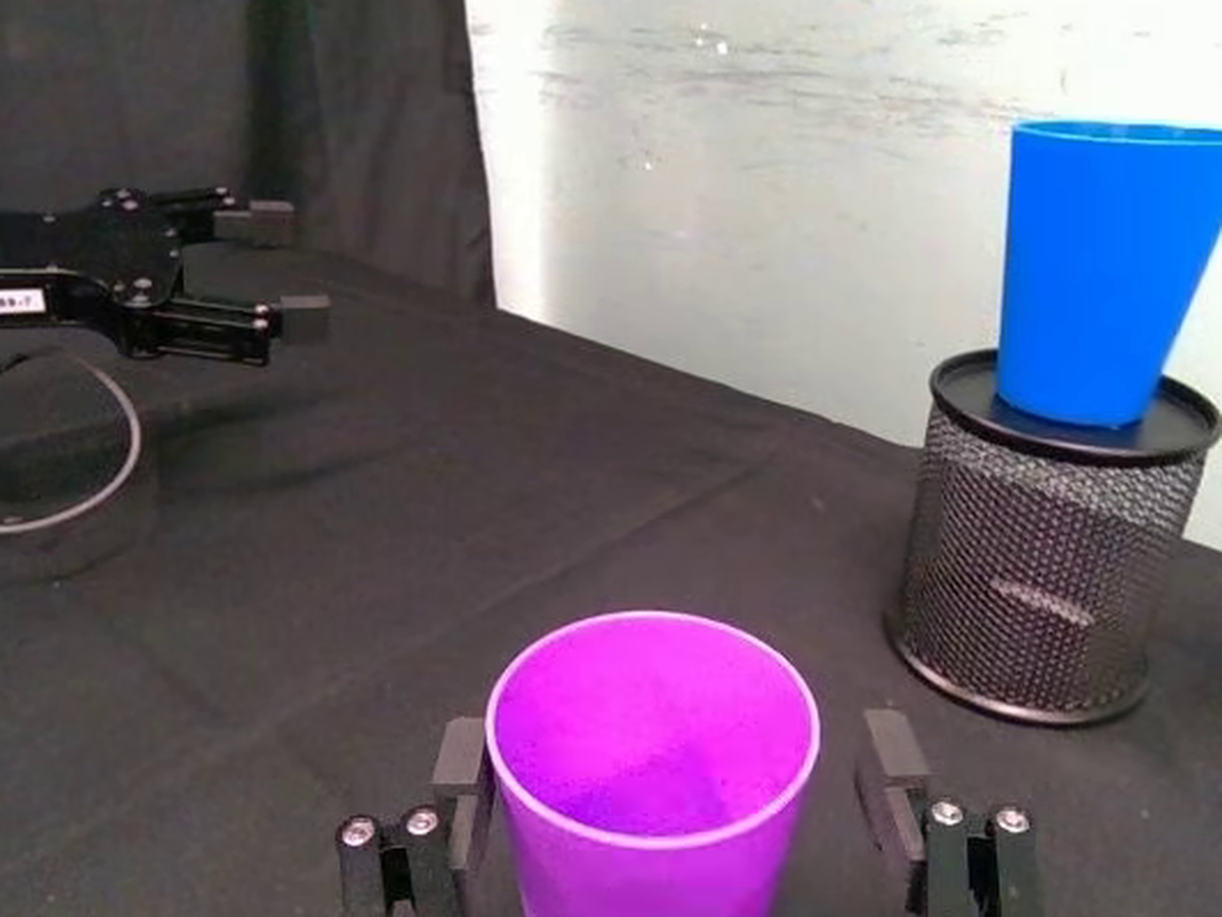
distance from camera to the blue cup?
~23.5 centimetres
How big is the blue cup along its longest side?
~9.3 centimetres
